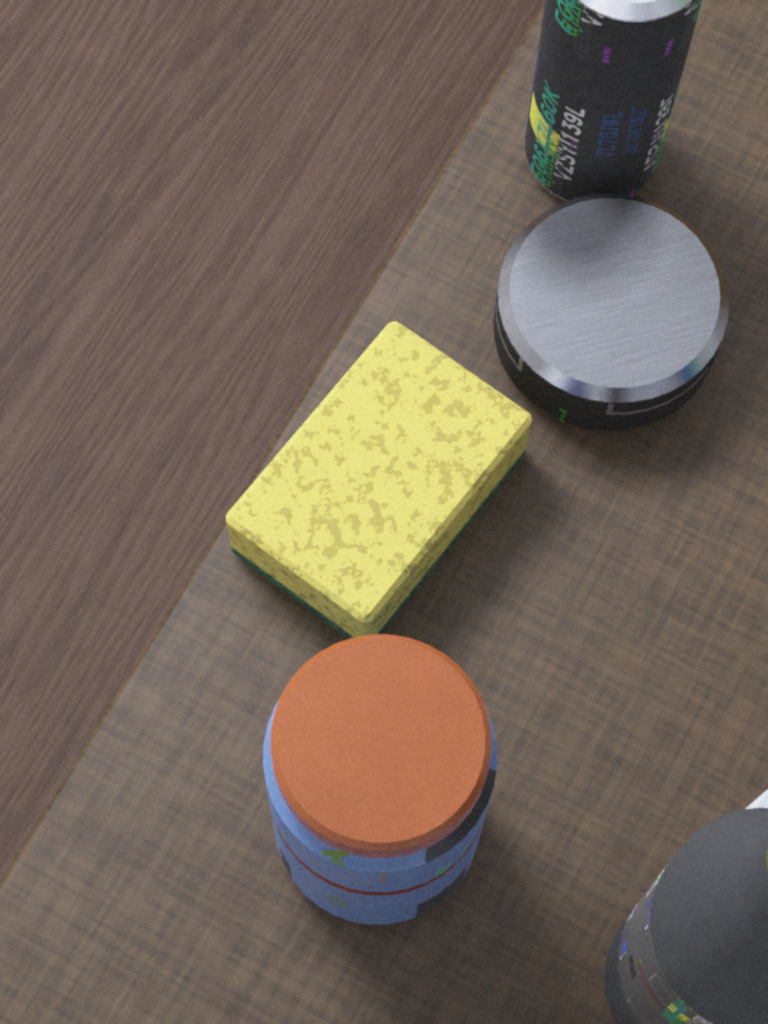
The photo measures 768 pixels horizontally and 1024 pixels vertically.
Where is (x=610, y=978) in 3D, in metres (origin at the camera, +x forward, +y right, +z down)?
(0.678, 0.075, 0.155)

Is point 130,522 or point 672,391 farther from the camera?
point 130,522

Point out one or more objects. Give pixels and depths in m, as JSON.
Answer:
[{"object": "sponge", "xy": [378, 483], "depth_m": 0.720}, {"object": "jar", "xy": [379, 777], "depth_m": 0.593}]

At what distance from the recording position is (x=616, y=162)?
763 millimetres

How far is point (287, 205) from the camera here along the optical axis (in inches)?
59.94

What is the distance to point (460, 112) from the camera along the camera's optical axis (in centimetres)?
155.2

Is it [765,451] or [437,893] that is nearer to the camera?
[437,893]

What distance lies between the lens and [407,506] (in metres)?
0.717

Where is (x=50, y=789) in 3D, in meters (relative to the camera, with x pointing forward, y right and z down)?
(1.367, -0.223, 0.185)

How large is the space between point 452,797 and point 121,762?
0.558 ft

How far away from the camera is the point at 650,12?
675mm

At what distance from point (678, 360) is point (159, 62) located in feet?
3.014

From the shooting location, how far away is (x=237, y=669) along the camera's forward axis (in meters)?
0.732

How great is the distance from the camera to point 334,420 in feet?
2.390

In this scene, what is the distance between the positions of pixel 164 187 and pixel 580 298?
83.2 cm

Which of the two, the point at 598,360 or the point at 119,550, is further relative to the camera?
the point at 119,550

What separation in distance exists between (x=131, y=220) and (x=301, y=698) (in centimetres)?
96.8

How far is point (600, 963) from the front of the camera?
2.287ft
